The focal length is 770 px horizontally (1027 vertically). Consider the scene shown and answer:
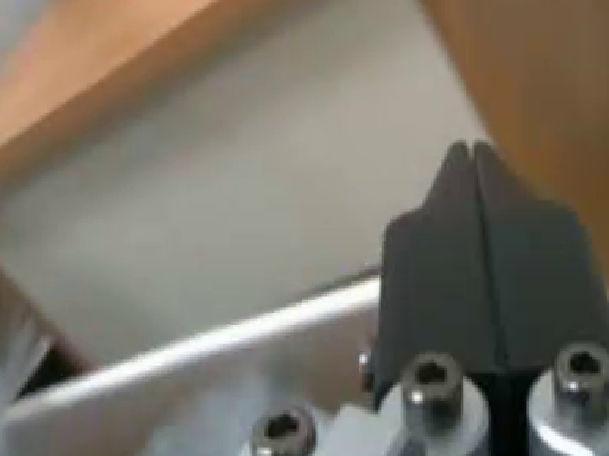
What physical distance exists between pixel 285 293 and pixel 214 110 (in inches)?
4.43

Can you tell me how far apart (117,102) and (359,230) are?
141 millimetres

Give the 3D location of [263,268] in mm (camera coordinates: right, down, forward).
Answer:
(-23, 17, 488)

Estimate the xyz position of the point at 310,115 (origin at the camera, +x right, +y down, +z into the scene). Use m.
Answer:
(0.004, -0.045, 0.406)

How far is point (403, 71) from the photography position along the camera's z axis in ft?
1.22

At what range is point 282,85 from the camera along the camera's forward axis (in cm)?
39.9

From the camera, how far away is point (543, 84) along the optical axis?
42.2 cm

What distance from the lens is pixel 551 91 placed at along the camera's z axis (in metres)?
0.43

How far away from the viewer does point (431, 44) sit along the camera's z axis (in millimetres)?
358

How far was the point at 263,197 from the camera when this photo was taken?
0.45m

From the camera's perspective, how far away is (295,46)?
0.38 metres

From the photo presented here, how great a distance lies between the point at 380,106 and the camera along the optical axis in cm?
38.9

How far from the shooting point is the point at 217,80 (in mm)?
410

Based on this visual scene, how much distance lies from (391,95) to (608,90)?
231 mm

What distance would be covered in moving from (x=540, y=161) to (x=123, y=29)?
0.776 ft

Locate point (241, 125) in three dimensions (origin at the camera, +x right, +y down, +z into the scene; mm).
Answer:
(-33, -43, 424)

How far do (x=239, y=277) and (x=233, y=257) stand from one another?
1.5 centimetres

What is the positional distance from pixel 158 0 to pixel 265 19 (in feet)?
0.26
